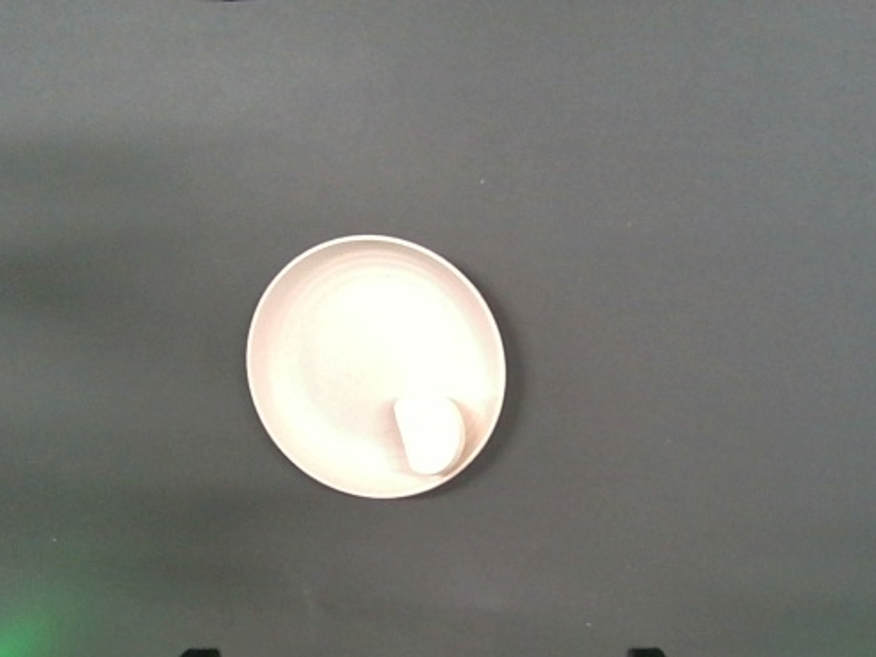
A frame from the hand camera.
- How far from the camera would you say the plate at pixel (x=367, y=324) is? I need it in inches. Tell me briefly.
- It's roughly 20.4 in from the lens.
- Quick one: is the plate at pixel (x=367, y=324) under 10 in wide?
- yes
